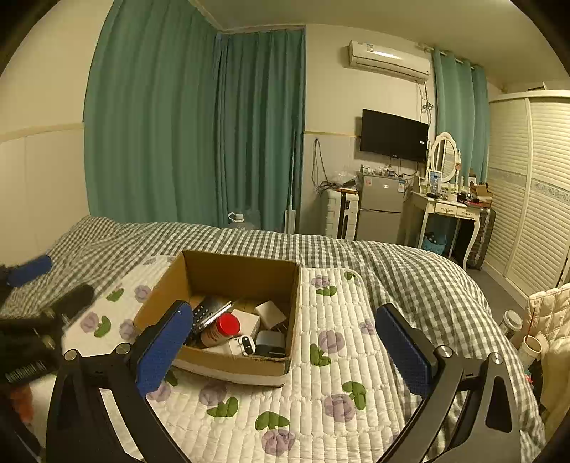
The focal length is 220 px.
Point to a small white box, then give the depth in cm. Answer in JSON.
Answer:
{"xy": [269, 311], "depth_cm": 38.9}

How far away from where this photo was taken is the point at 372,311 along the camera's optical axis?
39.5cm

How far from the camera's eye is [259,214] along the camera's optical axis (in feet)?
7.700

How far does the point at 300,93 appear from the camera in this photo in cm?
187.8

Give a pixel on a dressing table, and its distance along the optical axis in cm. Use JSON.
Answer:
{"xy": [445, 207], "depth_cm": 160.0}

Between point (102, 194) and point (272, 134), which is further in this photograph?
point (272, 134)

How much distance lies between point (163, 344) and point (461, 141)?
2785mm

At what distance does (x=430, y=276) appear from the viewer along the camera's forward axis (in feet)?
1.221

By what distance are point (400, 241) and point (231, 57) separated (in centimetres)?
280.1

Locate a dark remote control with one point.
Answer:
(208,310)

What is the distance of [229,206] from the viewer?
240.4 cm

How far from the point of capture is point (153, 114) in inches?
42.99

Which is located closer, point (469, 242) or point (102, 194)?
point (102, 194)

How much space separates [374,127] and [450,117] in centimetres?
98.9

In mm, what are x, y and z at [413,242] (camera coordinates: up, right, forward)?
(-33, 1352, 2038)

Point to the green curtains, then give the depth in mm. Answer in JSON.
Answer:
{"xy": [192, 135], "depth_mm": 1658}

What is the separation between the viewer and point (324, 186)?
2139 mm

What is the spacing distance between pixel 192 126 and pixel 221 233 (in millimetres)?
1474

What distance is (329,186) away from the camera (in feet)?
6.673

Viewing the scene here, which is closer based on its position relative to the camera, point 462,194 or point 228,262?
point 228,262

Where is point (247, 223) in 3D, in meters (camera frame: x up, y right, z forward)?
(0.126, -0.309, 1.786)

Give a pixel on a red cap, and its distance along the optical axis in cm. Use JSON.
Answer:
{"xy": [228, 324], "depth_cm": 30.3}

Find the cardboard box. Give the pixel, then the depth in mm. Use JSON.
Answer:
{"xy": [228, 274], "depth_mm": 407}
